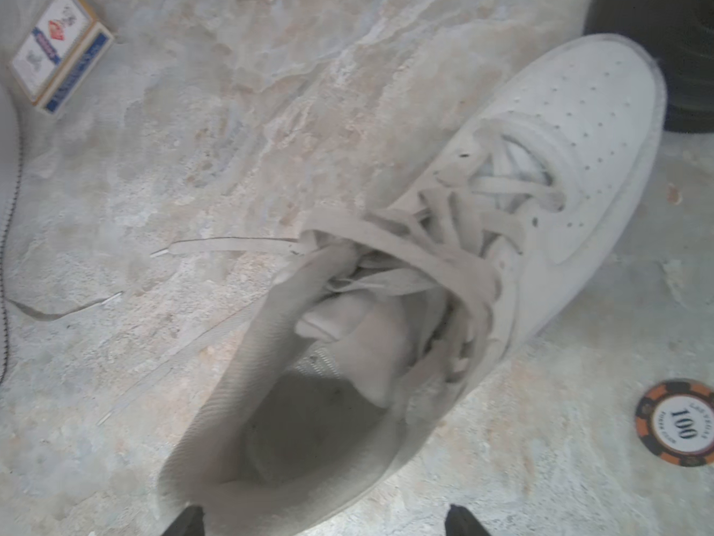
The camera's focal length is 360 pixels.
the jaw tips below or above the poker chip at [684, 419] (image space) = Below
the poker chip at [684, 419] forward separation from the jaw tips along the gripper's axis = 83mm
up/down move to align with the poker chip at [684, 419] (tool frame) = Down: 39mm
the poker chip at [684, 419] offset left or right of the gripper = Right: 185mm
